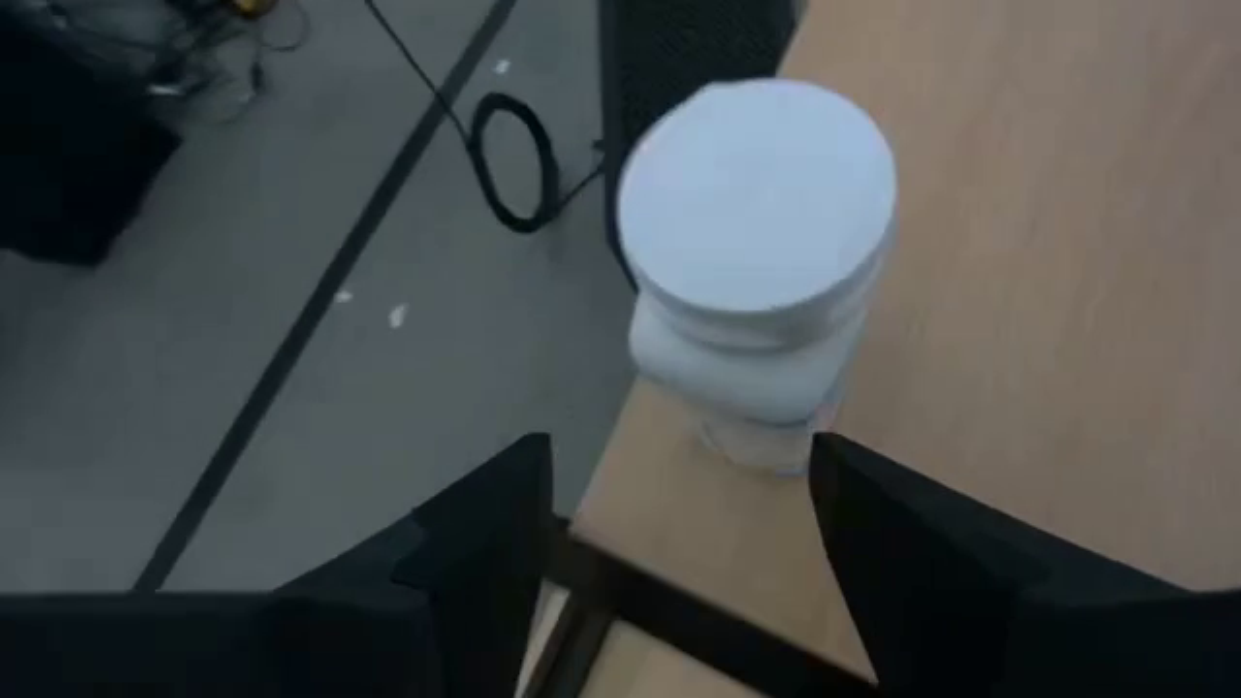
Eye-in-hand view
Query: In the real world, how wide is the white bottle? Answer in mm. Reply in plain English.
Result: Width-wise, the white bottle comes in at 37 mm.
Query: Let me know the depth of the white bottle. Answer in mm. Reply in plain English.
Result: The distance between the lens and the white bottle is 88 mm.
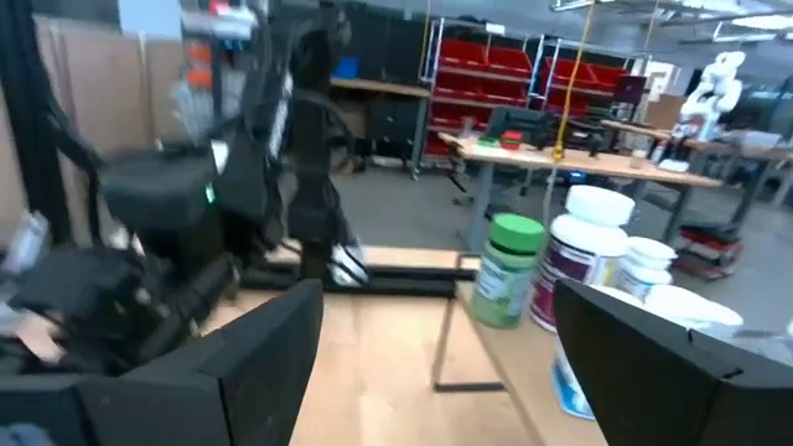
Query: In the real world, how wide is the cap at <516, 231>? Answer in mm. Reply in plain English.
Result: Width-wise, the cap at <516, 231> comes in at 47 mm.
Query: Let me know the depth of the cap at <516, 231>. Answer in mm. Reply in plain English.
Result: The distance between the lens and the cap at <516, 231> is 338 mm.
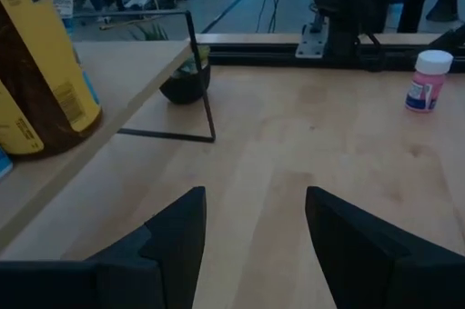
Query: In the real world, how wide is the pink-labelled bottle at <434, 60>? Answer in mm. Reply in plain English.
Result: Width-wise, the pink-labelled bottle at <434, 60> comes in at 37 mm.
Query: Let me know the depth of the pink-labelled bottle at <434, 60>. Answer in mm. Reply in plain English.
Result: The distance between the lens and the pink-labelled bottle at <434, 60> is 373 mm.
